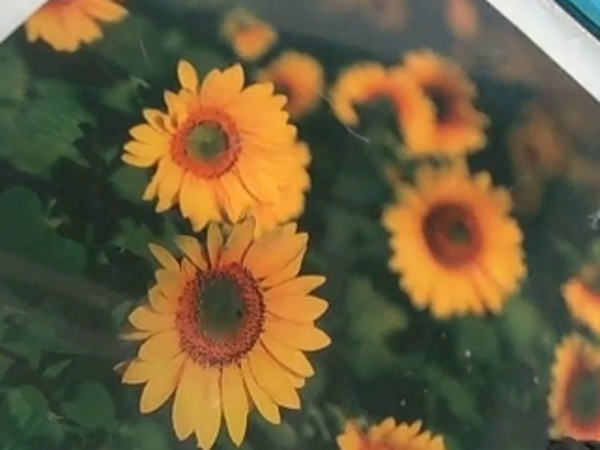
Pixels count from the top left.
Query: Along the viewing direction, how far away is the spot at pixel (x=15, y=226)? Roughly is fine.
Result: Somewhere near 8 in.
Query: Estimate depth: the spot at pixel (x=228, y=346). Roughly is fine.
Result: Maybe 9 in.
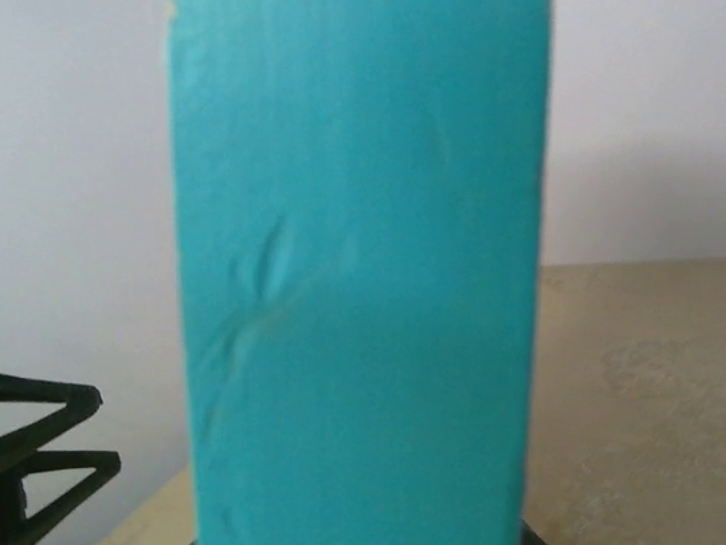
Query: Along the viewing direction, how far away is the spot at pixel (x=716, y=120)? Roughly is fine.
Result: Somewhere near 19 in.
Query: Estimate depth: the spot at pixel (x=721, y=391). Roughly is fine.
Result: Maybe 16 in.
